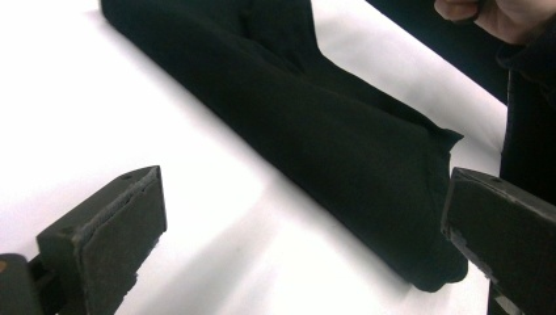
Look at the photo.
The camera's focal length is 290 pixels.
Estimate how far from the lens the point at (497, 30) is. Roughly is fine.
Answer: Approximately 265 millimetres
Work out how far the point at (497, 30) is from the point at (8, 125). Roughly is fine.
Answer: Approximately 387 millimetres
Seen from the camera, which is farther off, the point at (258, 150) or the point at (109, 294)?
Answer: The point at (258, 150)
